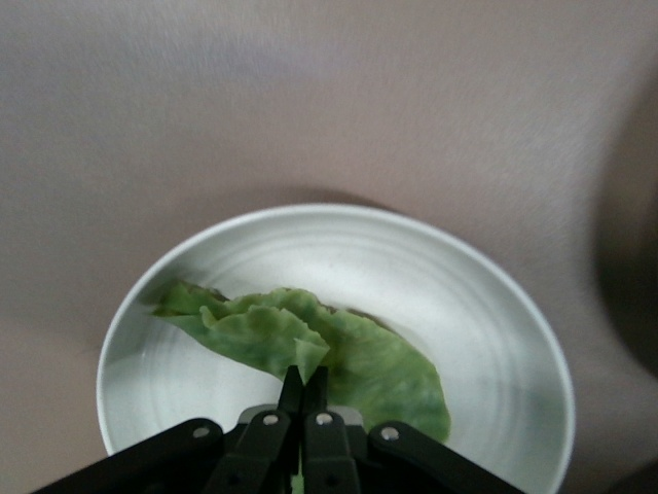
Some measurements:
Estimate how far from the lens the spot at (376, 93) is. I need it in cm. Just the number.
14.9
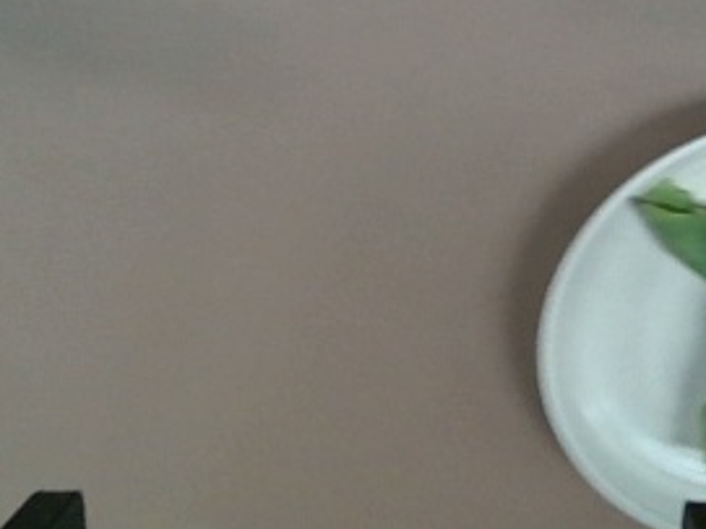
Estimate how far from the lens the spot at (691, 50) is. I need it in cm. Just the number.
36.7
